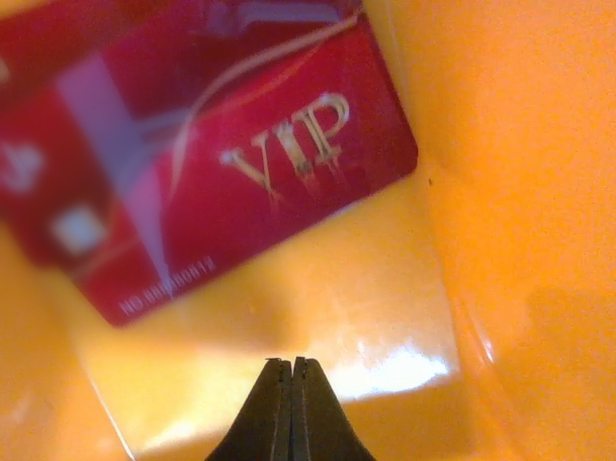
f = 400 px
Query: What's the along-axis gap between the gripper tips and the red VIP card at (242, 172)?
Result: About 0.7 in.
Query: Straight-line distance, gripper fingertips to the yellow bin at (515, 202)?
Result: About 2.5 in.
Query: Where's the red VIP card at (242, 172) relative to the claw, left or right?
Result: Left.
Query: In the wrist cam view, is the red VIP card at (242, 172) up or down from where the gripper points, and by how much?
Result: Up: 1.8 in.
